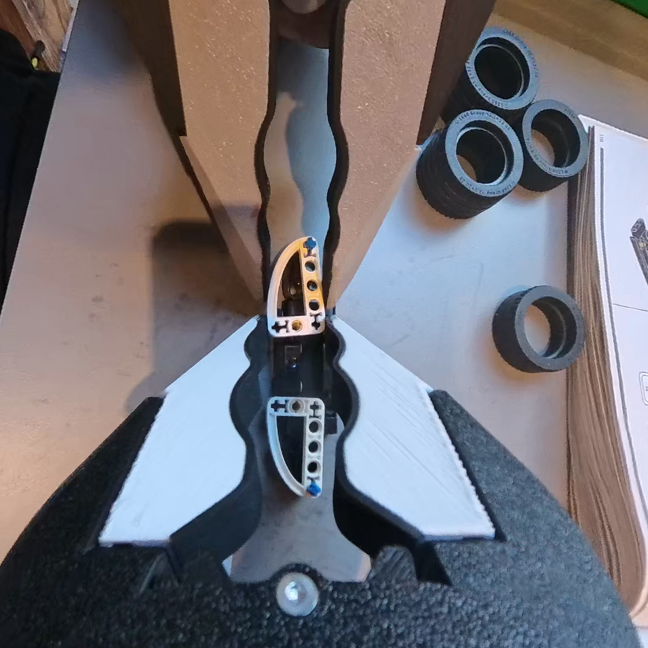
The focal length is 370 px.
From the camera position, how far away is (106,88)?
0.514 ft

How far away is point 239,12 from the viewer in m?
0.10

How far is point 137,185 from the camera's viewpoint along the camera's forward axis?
0.504ft

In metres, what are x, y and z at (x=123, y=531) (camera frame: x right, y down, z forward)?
(-0.035, 0.036, 0.058)

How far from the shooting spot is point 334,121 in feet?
0.37

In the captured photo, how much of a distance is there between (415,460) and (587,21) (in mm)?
301

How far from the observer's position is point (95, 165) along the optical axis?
0.492 feet

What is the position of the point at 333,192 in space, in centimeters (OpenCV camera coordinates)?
(0.2, -4.2, 12.4)

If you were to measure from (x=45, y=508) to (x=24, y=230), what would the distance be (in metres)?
0.12

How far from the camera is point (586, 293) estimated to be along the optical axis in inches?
7.95

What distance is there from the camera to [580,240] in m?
0.21

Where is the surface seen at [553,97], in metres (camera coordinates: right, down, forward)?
(0.127, -0.125, 0.231)

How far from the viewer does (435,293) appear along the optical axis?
0.19 m

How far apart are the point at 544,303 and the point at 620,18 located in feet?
0.65

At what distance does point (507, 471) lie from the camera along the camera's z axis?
0.246ft
